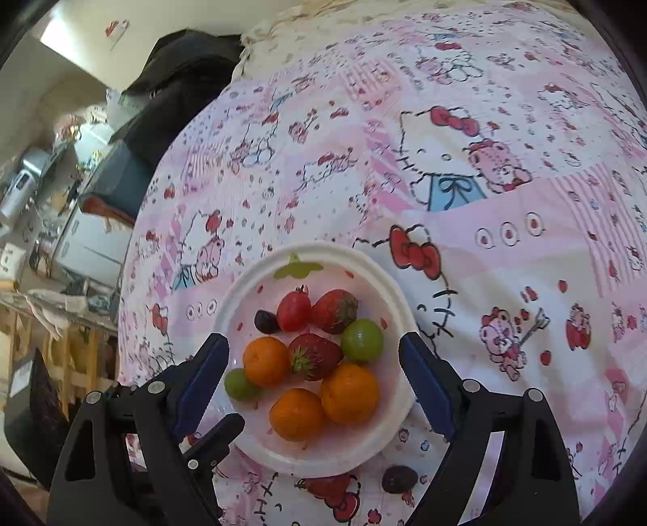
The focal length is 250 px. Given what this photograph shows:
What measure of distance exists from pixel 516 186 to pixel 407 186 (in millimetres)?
95

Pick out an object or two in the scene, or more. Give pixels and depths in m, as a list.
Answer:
- strawberry (313,356): 0.154 m

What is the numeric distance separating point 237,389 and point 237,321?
7.1cm

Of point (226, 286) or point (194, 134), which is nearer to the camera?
point (226, 286)

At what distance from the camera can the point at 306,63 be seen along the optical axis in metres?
0.459

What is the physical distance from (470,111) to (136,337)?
0.541 m

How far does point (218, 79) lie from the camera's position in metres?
0.730

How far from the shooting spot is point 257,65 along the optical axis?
2.041 ft

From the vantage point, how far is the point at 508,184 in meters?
0.141

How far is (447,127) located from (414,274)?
0.153 meters

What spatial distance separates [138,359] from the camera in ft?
1.019

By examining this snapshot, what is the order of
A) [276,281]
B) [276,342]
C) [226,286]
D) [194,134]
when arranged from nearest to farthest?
[276,342]
[276,281]
[226,286]
[194,134]

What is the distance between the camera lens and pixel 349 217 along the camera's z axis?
0.684ft

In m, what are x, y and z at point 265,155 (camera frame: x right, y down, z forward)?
(-0.069, -0.165, 0.330)

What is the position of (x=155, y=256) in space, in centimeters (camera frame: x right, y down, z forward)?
(-25.3, -2.0, 34.4)

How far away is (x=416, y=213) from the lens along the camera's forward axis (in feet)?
0.554

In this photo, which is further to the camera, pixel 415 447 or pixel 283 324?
pixel 283 324

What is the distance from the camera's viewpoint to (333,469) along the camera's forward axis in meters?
0.133
